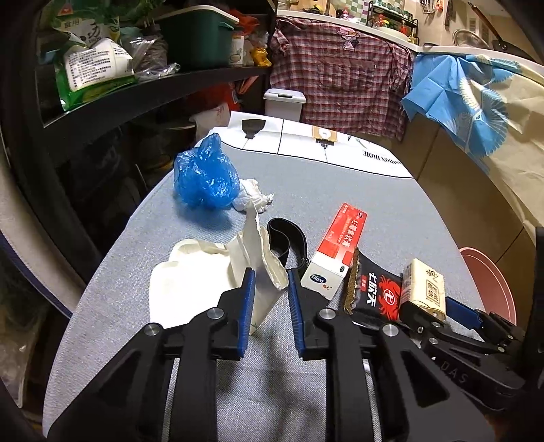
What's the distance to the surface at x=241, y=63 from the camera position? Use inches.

Roughly 21 in.

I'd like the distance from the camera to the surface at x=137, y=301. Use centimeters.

15 cm or so.

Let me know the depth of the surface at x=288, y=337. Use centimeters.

The surface at x=288, y=337 sits about 15 cm away.

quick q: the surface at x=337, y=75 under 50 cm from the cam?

No

